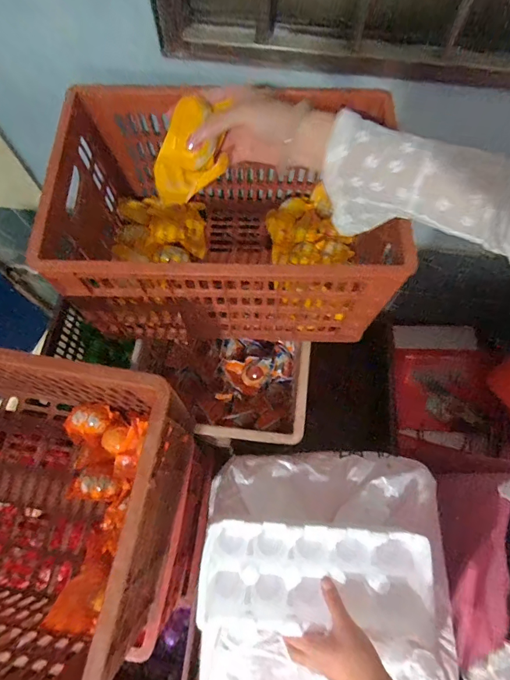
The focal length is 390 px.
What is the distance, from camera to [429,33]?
54.3 cm

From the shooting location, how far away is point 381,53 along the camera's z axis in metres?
0.523

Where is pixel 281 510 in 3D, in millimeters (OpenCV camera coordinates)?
(39, 248, 565)

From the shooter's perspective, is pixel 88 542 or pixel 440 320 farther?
pixel 440 320

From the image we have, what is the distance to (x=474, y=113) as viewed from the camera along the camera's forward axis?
0.566 metres

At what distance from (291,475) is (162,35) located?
647 millimetres

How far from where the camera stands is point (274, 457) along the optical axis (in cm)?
60.3

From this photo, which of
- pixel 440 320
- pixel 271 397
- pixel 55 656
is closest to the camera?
pixel 55 656

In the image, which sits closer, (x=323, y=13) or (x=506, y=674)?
(x=506, y=674)

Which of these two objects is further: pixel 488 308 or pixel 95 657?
pixel 488 308

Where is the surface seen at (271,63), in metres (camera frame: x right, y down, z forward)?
(0.023, -0.388, 0.546)

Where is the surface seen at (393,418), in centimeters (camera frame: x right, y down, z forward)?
(40.2, 22.8, 112.9)

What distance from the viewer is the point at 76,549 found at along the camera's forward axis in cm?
56.2

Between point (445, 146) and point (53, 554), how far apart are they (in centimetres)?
71.2

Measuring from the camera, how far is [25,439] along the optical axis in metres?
0.626

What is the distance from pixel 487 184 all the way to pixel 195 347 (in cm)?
57.3

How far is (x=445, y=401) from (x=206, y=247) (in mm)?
812

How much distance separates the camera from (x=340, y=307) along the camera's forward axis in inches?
22.75

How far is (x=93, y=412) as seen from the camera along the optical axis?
587mm

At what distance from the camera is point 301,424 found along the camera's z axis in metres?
0.652

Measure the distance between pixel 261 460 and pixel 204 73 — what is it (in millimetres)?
581

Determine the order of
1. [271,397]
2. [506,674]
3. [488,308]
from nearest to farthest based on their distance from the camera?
[506,674] < [271,397] < [488,308]

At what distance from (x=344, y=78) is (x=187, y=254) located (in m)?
0.366
